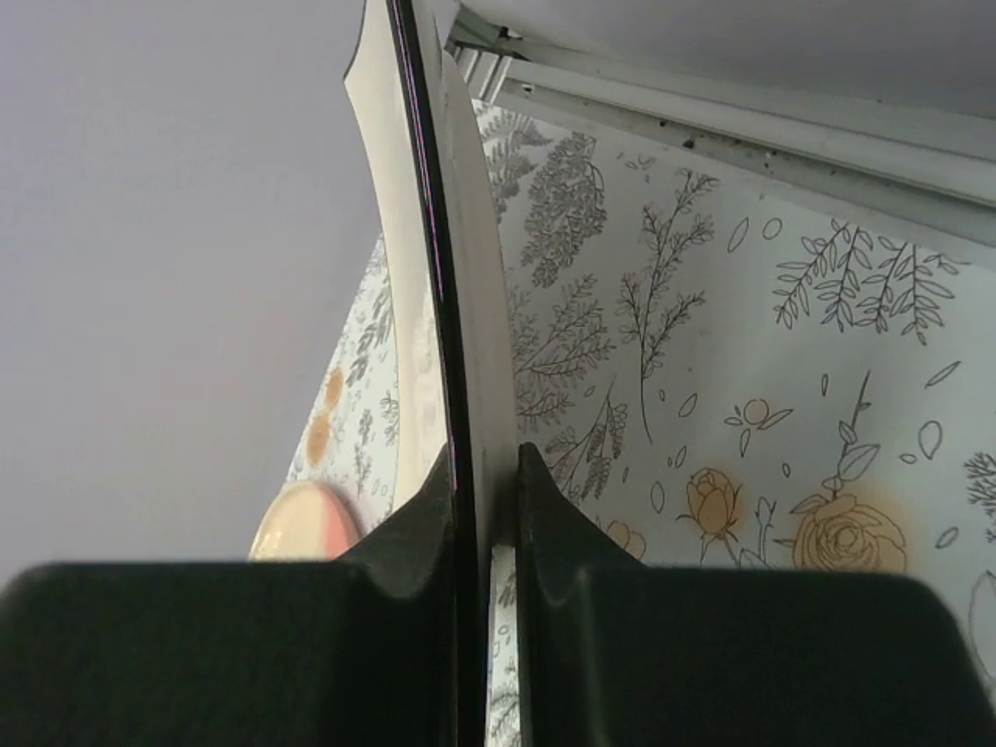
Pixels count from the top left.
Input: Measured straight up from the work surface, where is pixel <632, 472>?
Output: Approximately 0.000 metres
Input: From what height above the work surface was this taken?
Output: Approximately 0.163 metres
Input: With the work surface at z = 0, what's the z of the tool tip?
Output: Approximately 0.073 metres
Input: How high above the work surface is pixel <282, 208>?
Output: Approximately 0.061 metres
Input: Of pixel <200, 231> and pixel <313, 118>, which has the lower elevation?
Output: Pixel <313, 118>
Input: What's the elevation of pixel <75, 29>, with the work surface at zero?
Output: Approximately 0.186 metres
